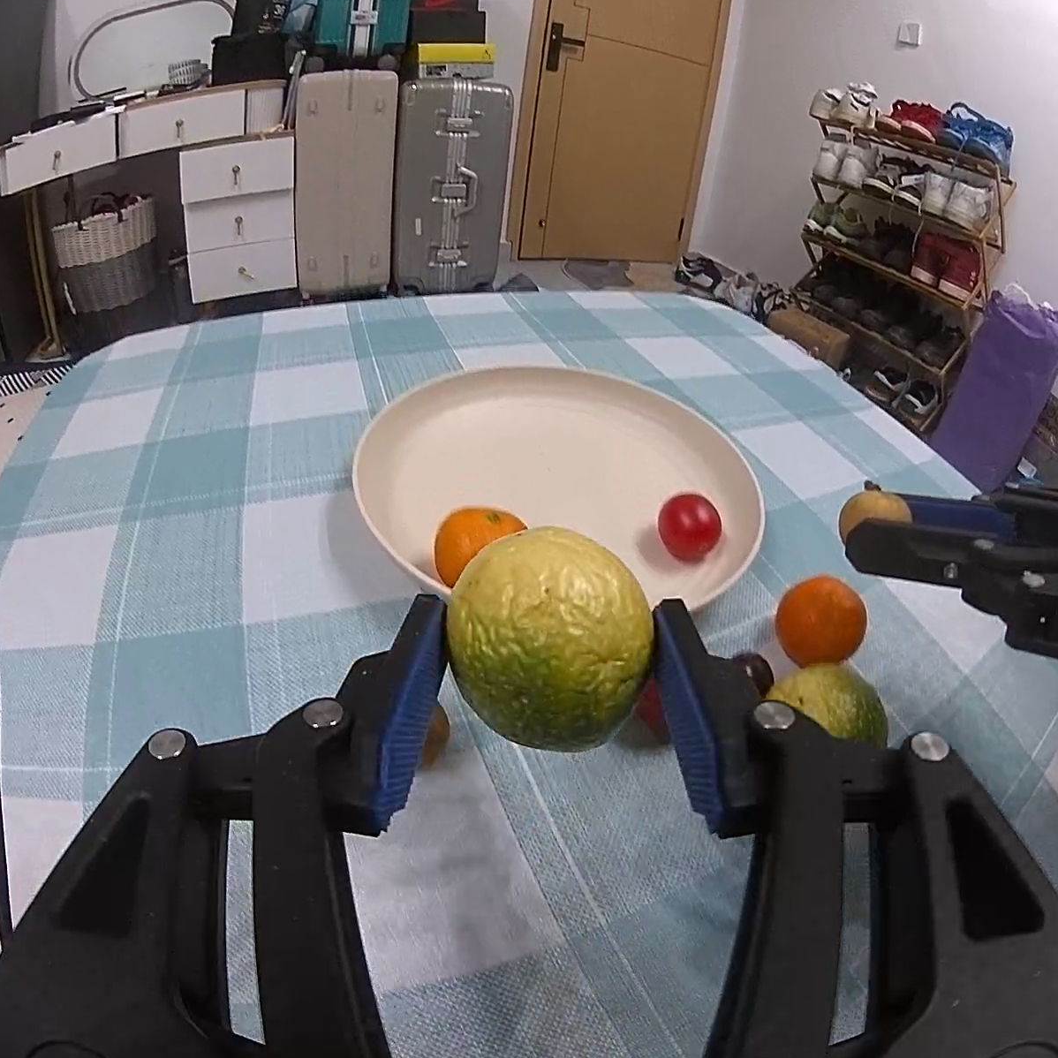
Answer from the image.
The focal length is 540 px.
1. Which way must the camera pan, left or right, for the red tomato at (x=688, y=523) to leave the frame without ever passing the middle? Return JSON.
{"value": "left"}
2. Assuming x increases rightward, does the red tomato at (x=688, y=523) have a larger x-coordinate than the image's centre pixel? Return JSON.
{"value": "yes"}
